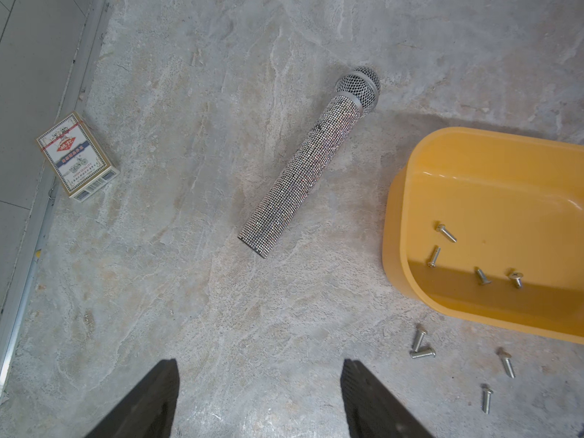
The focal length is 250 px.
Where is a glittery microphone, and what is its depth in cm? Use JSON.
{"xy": [303, 170], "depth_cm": 25.3}
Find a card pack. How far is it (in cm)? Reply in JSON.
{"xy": [75, 157], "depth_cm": 28.7}
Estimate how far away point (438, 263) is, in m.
0.27
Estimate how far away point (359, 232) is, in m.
0.28
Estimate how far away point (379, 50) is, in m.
0.32
